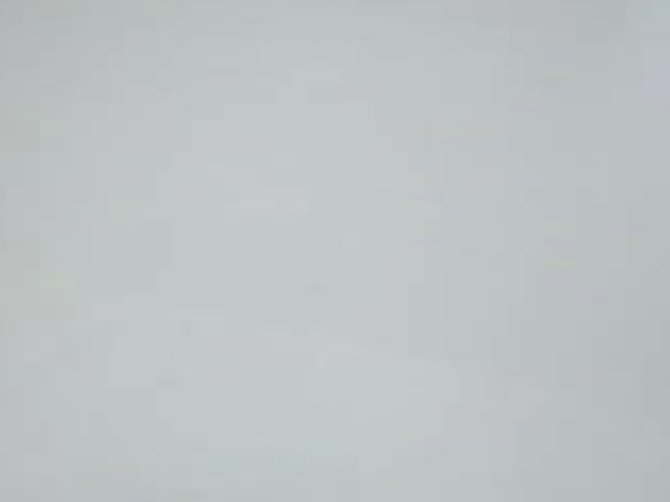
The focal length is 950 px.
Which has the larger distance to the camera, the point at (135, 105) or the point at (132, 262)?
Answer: The point at (135, 105)
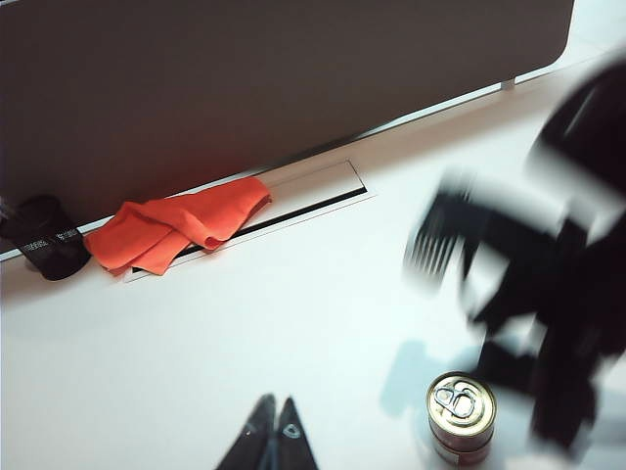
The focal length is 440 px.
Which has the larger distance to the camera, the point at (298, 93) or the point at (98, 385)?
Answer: The point at (298, 93)
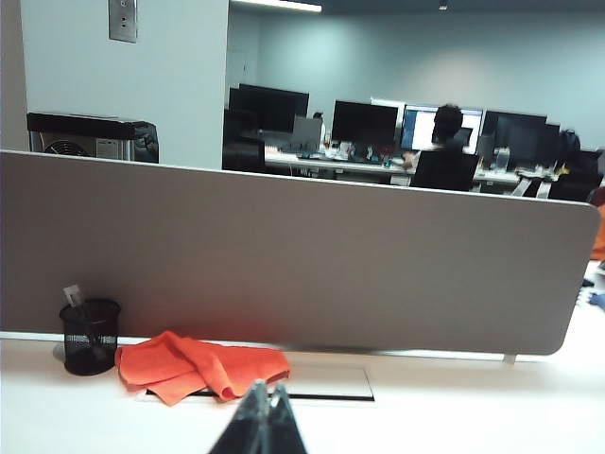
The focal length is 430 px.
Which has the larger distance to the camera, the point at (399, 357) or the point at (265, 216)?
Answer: The point at (399, 357)
